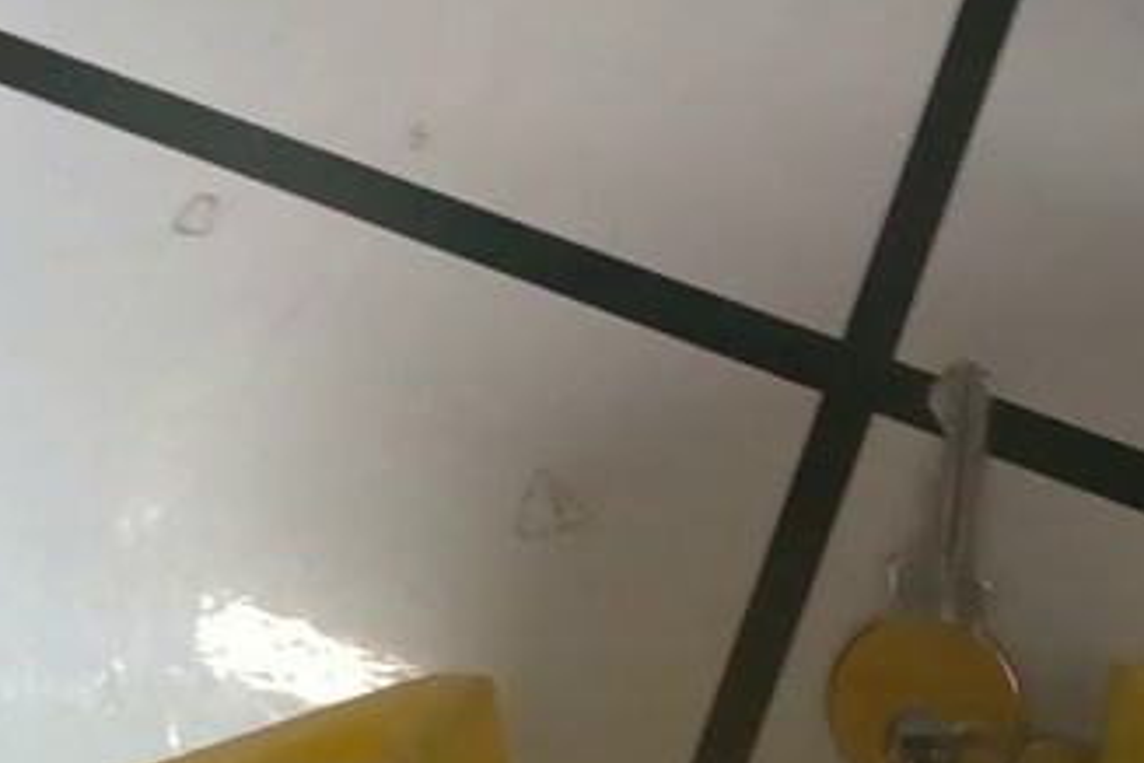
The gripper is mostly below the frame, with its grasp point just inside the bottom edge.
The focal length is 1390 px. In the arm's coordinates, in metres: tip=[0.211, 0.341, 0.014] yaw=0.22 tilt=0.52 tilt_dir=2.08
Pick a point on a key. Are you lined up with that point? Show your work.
Key: at (939, 610)
Spot straight below the gripper: (814, 717)
Offset right in the image ~ 0.009 m
Offset up in the image ~ 0.008 m
Image right, in the arm's axes = (cos(yaw), sin(yaw)) = (cos(0.22), sin(0.22)) = (0.976, 0.218)
Image up, in the arm's axes = (-sin(yaw), cos(yaw)) = (-0.218, 0.976)
Move = offset right * image right + offset up * image up = 0.009 * (0.976, 0.218) + 0.008 * (-0.218, 0.976) = (0.007, 0.010) m
Target = tip + move = (0.211, 0.341) + (0.007, 0.010) = (0.218, 0.351) m
Length of the move = sqrt(0.007**2 + 0.010**2) = 0.012 m
Lined up (within 0.02 m)? 0.012 < 0.02, so yes
